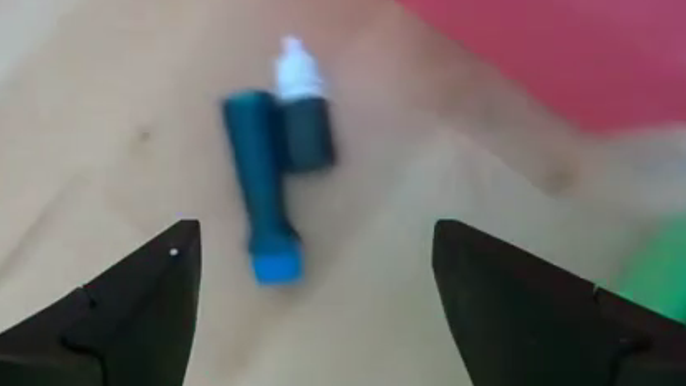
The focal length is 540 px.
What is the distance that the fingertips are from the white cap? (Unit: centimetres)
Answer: 8.9
